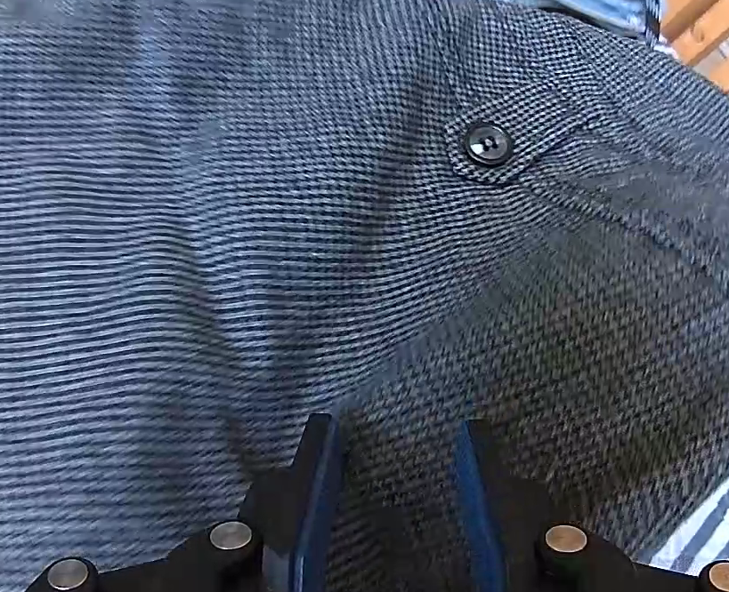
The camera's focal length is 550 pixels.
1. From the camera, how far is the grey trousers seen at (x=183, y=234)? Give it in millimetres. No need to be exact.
~148 millimeters
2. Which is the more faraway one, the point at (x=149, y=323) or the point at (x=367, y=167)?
The point at (x=367, y=167)
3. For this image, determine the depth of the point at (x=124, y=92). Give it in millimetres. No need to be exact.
~153 millimeters
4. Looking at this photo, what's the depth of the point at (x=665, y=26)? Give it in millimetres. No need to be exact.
~505 millimeters
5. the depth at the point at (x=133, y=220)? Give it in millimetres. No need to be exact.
~143 millimeters
